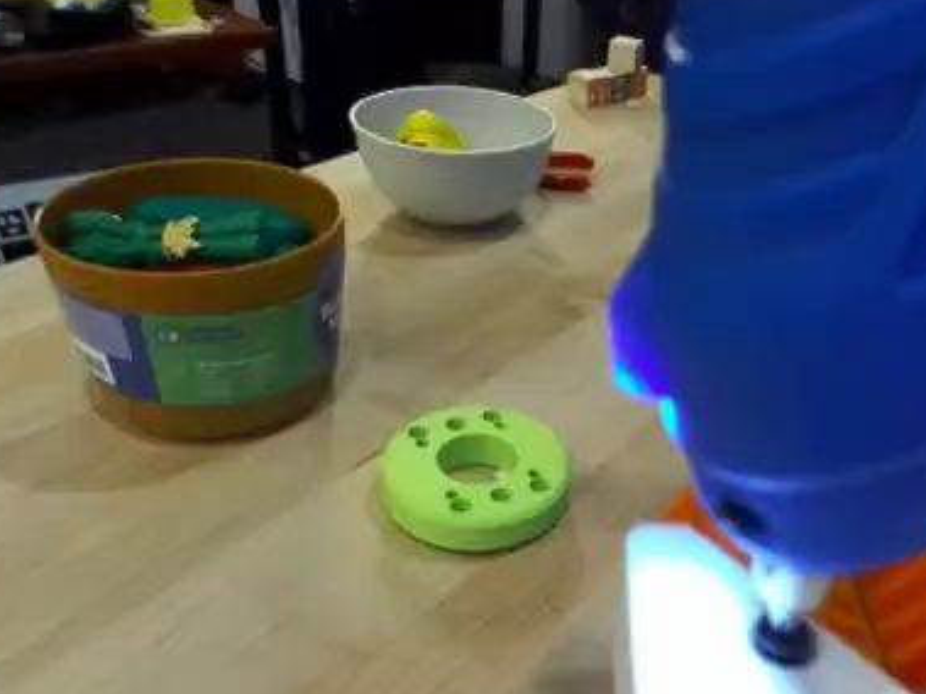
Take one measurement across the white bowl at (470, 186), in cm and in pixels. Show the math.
Physical span ≈ 13.2 cm
Edges: (360, 155), (548, 155)
Span in pixels = 548 - 360 = 188 px
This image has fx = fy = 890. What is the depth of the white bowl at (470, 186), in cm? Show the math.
Distance from the camera = focal length · physical span / span in pixels = 890 · 13.2 / 188 = 62.5 cm
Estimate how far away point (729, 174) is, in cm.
10.4
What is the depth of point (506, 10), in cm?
254.6
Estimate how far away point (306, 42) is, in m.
2.074
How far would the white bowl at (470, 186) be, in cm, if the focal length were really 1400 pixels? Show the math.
Distance from the camera = focal length · physical span / span in pixels = 1400 · 13.2 / 188 = 98.3 cm
